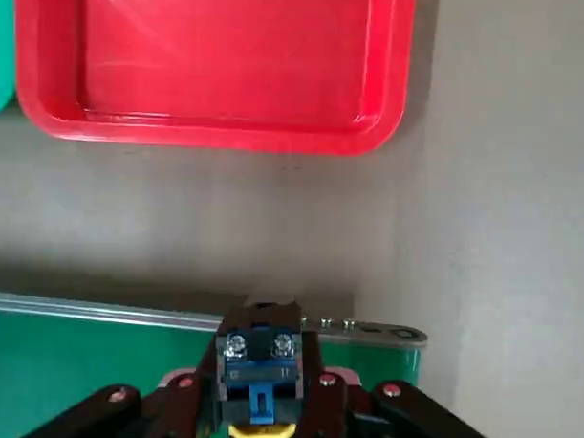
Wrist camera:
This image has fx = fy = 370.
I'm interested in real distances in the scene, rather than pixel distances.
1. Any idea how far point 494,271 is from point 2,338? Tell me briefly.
Roughly 33.8 cm.
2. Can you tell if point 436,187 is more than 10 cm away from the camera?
Yep
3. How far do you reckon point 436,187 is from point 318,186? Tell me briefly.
Best guess: 8.6 cm.
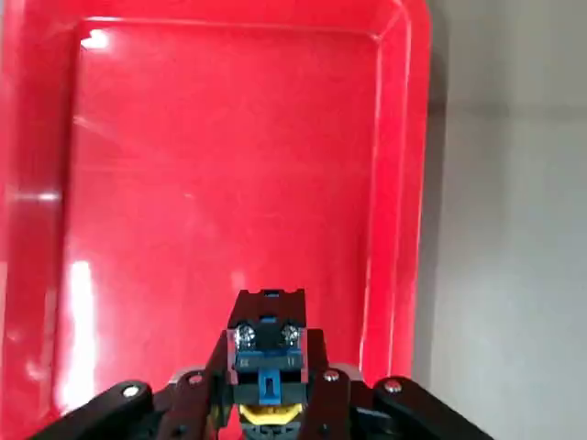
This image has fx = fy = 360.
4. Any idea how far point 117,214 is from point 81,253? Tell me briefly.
Roughly 3.7 cm.
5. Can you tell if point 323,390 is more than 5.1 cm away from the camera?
Yep
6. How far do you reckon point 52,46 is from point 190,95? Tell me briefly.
Best guess: 9.3 cm.
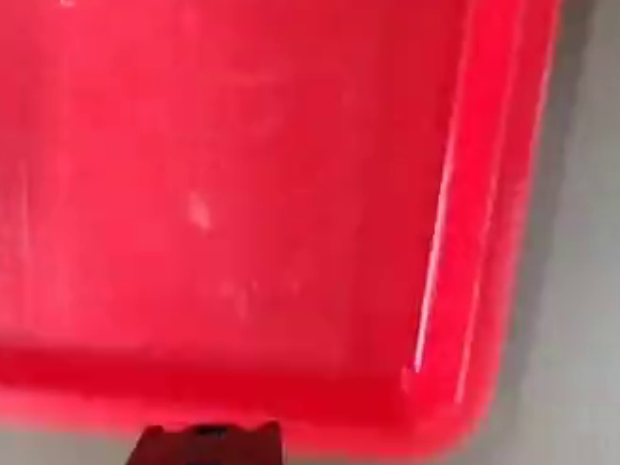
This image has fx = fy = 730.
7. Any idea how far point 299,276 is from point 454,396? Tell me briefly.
Roughly 7.8 cm.
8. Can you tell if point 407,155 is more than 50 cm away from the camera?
Nope
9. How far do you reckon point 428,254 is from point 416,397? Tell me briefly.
Best guess: 5.9 cm.
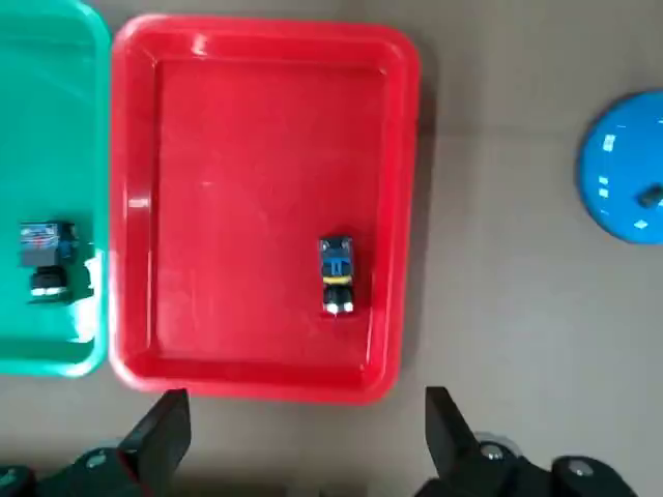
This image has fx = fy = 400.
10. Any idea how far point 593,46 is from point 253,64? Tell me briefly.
Roughly 31.1 cm.
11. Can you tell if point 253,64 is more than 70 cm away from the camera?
Nope
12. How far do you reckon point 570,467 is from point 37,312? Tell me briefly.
Best guess: 45.9 cm.
